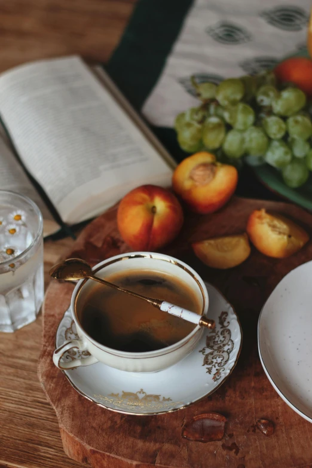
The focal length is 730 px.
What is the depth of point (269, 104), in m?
0.69
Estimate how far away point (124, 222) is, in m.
0.65
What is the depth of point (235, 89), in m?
0.68
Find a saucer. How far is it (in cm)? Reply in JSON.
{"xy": [167, 380], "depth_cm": 55.6}
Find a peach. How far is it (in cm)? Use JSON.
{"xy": [149, 217], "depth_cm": 64.3}
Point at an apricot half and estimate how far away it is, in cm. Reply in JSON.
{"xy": [275, 234], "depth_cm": 64.5}
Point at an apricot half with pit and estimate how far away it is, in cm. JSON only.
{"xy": [204, 182], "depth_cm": 67.6}
